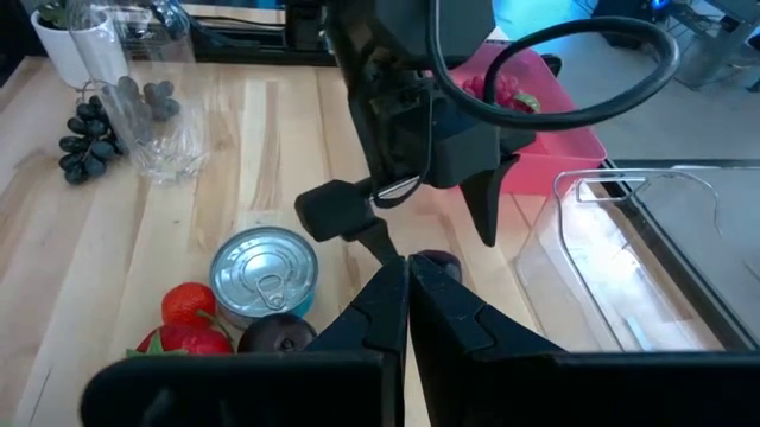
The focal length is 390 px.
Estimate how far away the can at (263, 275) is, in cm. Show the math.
Actual span ≈ 8.2 cm
Endpoints: (211, 286), (316, 264)
Span in the image = sqrt((316 - 211)^2 + (286 - 264)^2) = 107 px
Distance from the camera = focal length * actual span / span in the image = 390 * 8.2 / 107 = 29.9 cm
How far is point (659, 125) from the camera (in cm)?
231.3
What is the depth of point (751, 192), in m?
1.983
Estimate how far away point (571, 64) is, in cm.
268.8
